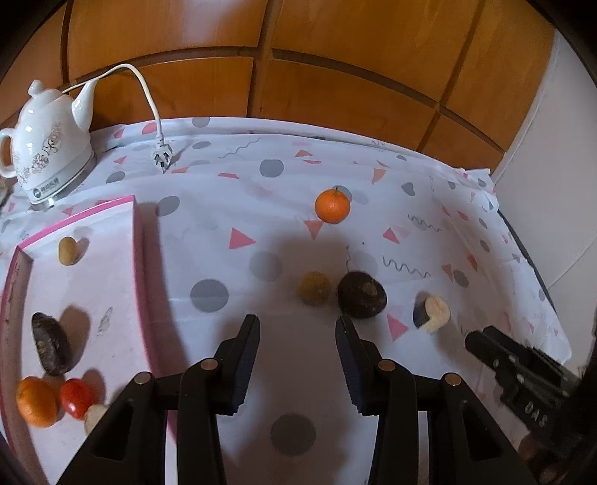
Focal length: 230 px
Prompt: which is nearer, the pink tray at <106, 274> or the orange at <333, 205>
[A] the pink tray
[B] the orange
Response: [A]

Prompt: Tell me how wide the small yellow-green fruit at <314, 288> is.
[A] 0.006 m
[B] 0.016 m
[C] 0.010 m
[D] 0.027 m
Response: [D]

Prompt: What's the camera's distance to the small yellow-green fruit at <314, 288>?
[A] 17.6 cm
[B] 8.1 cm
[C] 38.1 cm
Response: [A]

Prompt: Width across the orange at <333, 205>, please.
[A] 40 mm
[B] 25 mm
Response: [A]

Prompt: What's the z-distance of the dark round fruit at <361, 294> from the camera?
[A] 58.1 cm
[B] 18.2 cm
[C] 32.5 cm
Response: [B]

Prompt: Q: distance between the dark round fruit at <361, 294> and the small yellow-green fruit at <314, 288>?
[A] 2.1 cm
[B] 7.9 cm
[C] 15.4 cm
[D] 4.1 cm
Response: [D]

